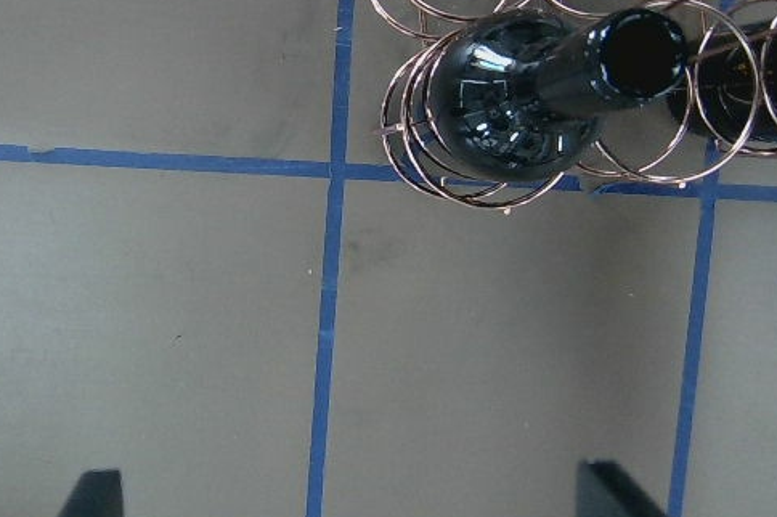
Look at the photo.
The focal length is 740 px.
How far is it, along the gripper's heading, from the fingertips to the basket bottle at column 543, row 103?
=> 0.111 m
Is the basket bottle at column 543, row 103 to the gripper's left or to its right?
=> right
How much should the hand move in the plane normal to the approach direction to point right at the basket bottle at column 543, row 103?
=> right: 0.078 m and up: 0.085 m
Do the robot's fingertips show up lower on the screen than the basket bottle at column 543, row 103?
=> yes
